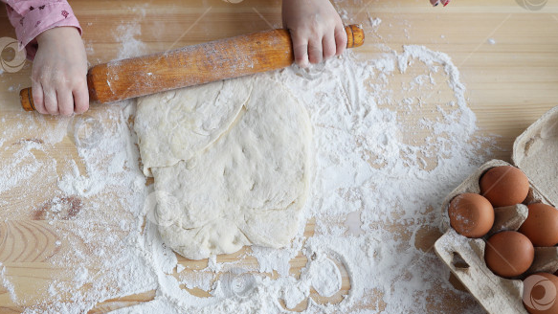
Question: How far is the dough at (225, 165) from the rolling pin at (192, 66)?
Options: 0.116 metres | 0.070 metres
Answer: 0.116 metres

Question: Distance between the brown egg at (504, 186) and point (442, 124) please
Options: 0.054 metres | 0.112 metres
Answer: 0.112 metres

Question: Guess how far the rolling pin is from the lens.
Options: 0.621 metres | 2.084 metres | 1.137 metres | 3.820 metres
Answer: 0.621 metres

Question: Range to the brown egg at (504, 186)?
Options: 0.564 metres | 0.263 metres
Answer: 0.564 metres

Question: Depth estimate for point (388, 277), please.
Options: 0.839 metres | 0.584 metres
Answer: 0.584 metres

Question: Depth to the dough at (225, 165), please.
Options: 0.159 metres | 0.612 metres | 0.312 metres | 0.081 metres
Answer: 0.612 metres

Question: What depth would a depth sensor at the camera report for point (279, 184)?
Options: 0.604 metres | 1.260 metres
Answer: 0.604 metres

